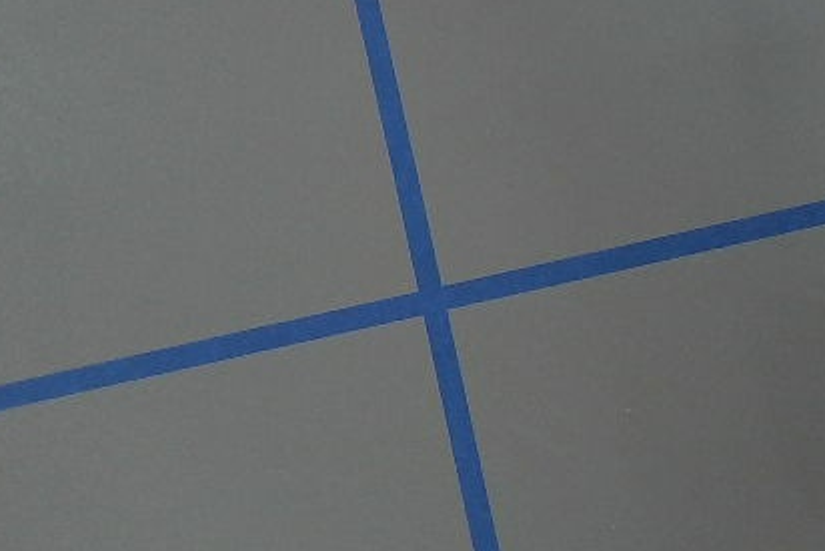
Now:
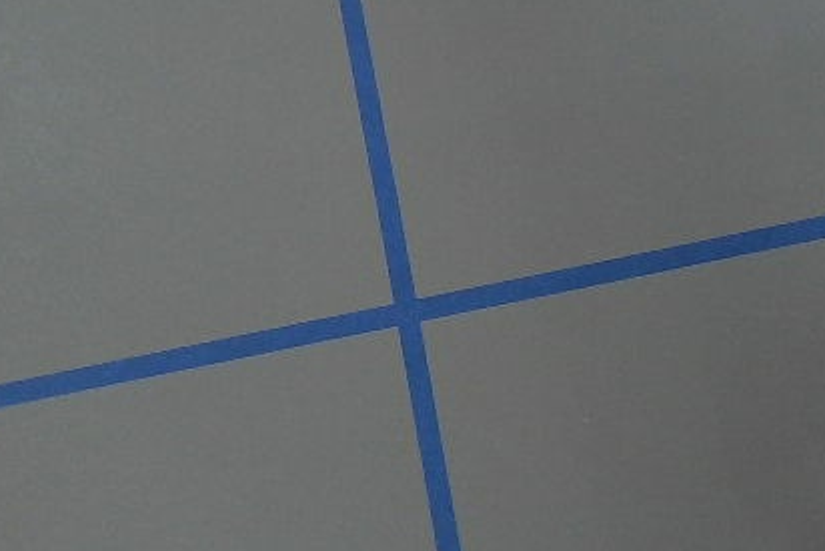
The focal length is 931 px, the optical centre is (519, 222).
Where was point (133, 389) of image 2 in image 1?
[139, 390]
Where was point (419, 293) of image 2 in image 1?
[445, 280]
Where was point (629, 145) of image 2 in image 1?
[665, 116]
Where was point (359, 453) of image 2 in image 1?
[386, 452]
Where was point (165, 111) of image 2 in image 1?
[163, 88]
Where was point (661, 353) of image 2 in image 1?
[705, 338]
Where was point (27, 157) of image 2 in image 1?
[13, 141]
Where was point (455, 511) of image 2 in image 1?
[490, 511]
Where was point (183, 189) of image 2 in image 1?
[185, 172]
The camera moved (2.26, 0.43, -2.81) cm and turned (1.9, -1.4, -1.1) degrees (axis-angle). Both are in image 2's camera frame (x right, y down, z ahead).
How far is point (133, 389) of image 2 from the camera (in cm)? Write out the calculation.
Match in image 1: (139, 390)
Lens distortion: small
With the camera's turn undone = (139, 390) rotated by (-1.9, 1.4, 1.1) degrees = (160, 413)
Shift in x = 160 - 133 = 27 px
Pixels from centre = 160 - 519 = -359 px
Depth = (focal length * move right - pixels from centre * move ahead) / shift = (931 * 2.26 - (-359) * (-2.81)) / 27 = (2104.06 - 1008.79) / 27 = 1095.27 / 27 = 40.6 cm
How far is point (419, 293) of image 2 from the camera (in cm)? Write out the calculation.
Match in image 1: (445, 280)
Lens distortion: small
With the camera's turn undone = (445, 280) rotated by (-1.9, 1.4, 1.1) degrees = (466, 310)
Shift in x = 466 - 419 = 47 px
Pixels from centre = 466 - 519 = -53 px
Depth = (focal length * move right - pixels from centre * move ahead) / shift = (931 * 2.26 - (-53) * (-2.81)) / 47 = (2104.06 - 148.93) / 47 = 1955.13 / 47 = 41.6 cm
